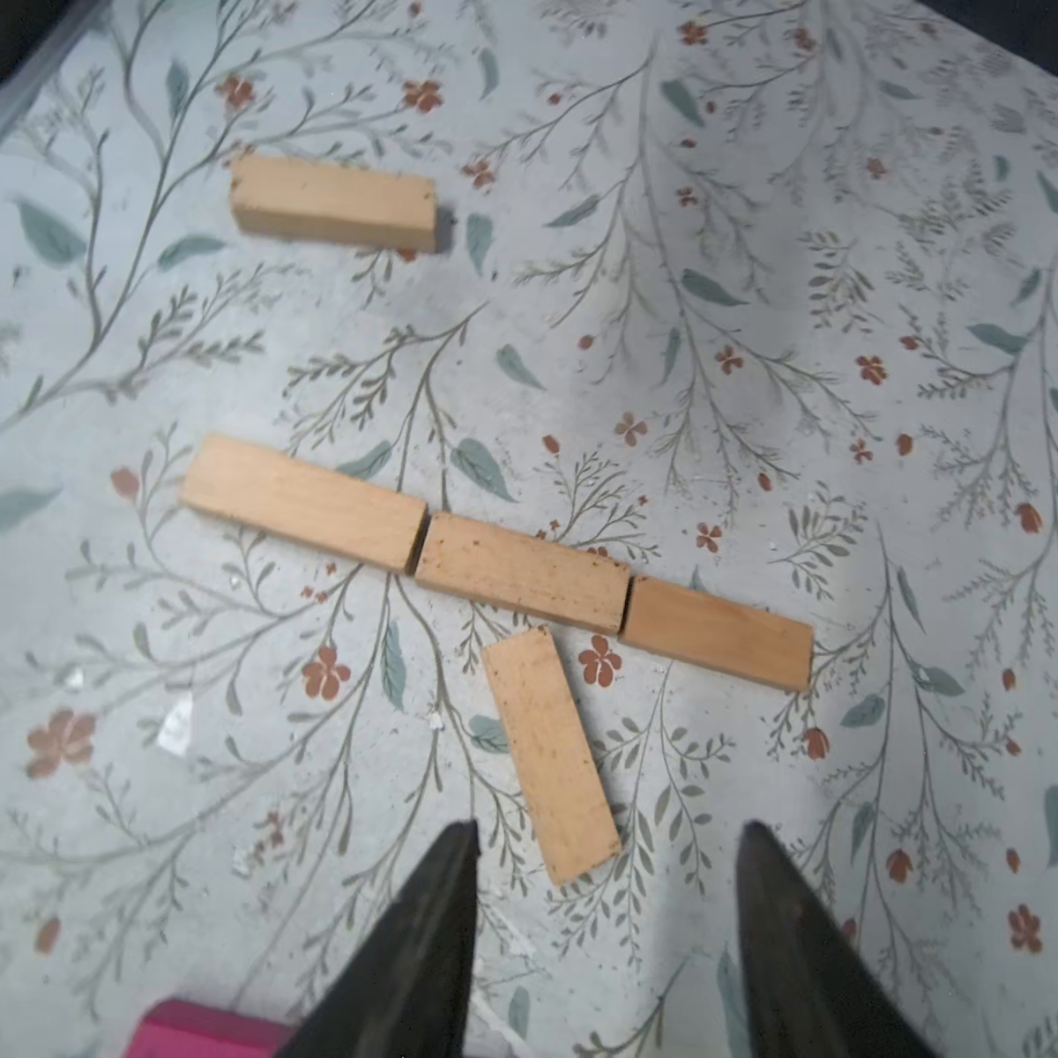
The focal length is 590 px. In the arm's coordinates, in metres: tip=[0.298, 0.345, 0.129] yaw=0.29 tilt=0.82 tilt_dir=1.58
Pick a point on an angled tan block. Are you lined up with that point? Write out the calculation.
Angled tan block: pixel (550, 756)
Going straight down, the gripper lands at: (519, 789)
Offset right in the image ≈ 0.010 m
Offset up in the image ≈ 0.009 m
Image right, in the arm's axes = (cos(yaw), sin(yaw)) = (cos(0.29), sin(0.29)) = (0.958, 0.286)
Image up, in the arm's axes = (-sin(yaw), cos(yaw)) = (-0.286, 0.958)
Move = offset right * image right + offset up * image up = 0.010 * (0.958, 0.286) + 0.009 * (-0.286, 0.958) = (0.007, 0.011) m
Goal = tip + move = (0.298, 0.345) + (0.007, 0.011) = (0.305, 0.356) m
Distance to move = sqrt(0.007^2 + 0.011^2) = 0.013 m
Lined up (within 0.02 m)? 0.013 < 0.02, so yes
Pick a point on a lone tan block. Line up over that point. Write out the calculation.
Lone tan block: pixel (333, 203)
Going straight down, the gripper lands at: (519, 789)
Offset right in the image ≈ -0.086 m
Offset up in the image ≈ 0.205 m
Image right, in the arm's axes = (cos(yaw), sin(yaw)) = (cos(0.29), sin(0.29)) = (0.958, 0.286)
Image up, in the arm's axes = (-sin(yaw), cos(yaw)) = (-0.286, 0.958)
Move = offset right * image right + offset up * image up = -0.086 * (0.958, 0.286) + 0.205 * (-0.286, 0.958) = (-0.141, 0.172) m
Goal = tip + move = (0.298, 0.345) + (-0.141, 0.172) = (0.157, 0.517) m
Distance to move = sqrt((-0.141)^2 + 0.172^2) = 0.222 m
Lined up before moving (within 0.02 m)? 0.222 >= 0.02, so no
